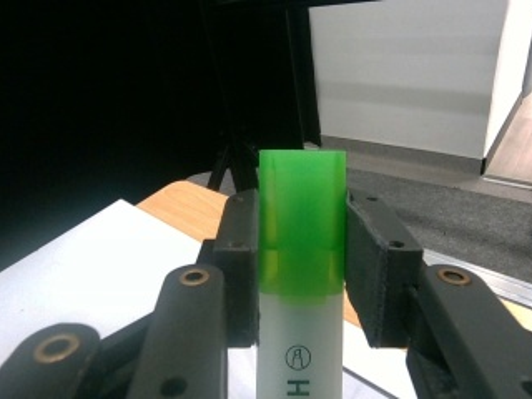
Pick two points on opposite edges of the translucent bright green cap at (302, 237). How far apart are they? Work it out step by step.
Actual span ~ 3.6 cm
Edges: (302, 152), (302, 295)
Span in the image = 295 - 152 = 143 px
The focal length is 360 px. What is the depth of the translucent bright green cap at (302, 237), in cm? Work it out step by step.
Distance from the camera = focal length * actual span / span in the image = 360 * 3.6 / 143 = 9.1 cm
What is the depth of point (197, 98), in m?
1.285
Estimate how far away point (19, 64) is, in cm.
80.7
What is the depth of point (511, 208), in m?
1.307
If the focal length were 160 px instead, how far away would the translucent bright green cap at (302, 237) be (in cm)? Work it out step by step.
Distance from the camera = focal length * actual span / span in the image = 160 * 3.6 / 143 = 4.0 cm
